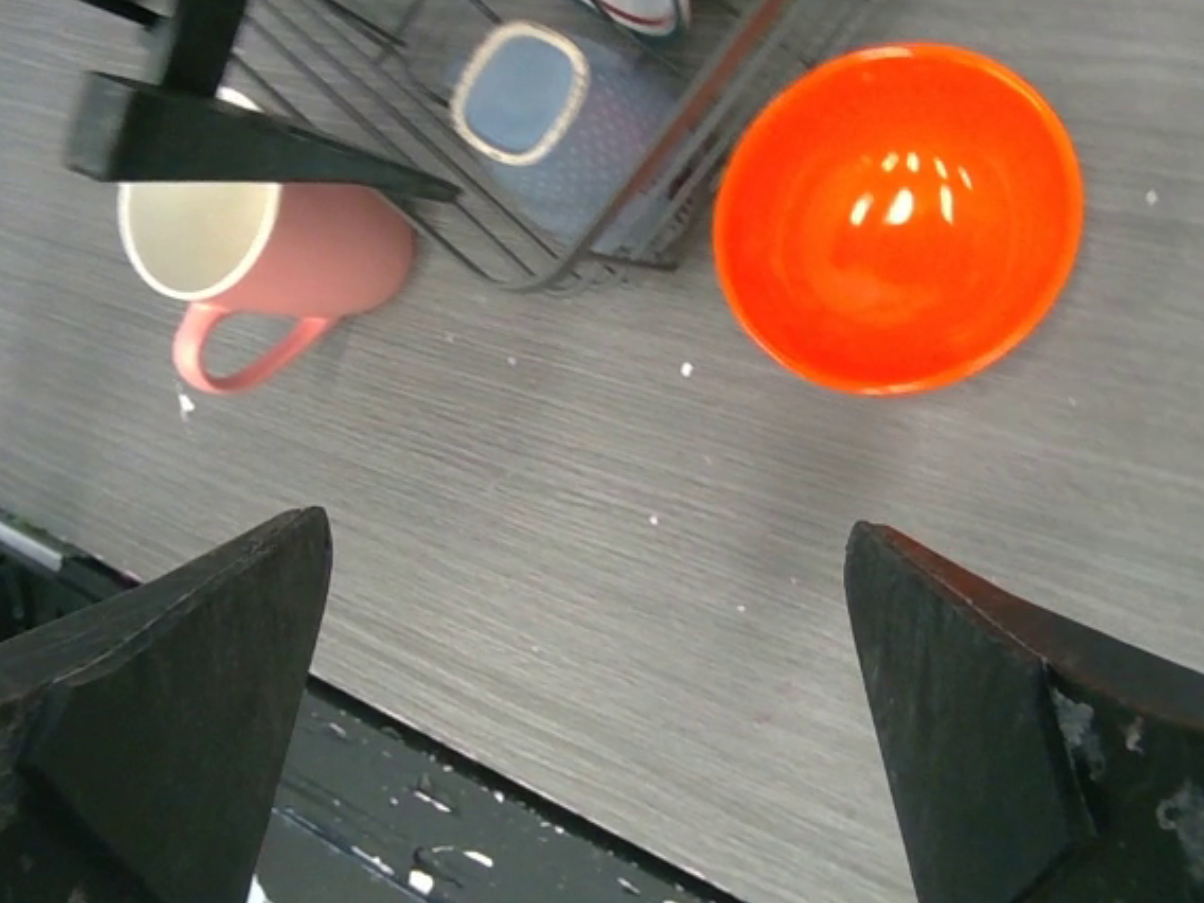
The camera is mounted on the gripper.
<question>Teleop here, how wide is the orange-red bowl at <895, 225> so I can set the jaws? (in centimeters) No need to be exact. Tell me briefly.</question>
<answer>In reality, the orange-red bowl at <895, 225> is 11 cm wide.</answer>
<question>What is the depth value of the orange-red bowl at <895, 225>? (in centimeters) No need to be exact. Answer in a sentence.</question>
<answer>The orange-red bowl at <895, 225> lies at roughly 31 cm from the camera.</answer>
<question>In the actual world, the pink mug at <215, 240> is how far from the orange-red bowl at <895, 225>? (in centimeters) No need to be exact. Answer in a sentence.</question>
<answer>As the crow flies, the pink mug at <215, 240> to the orange-red bowl at <895, 225> is 27 cm.</answer>
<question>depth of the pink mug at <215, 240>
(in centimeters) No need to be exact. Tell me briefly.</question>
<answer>The pink mug at <215, 240> sits 39 cm from the camera.</answer>
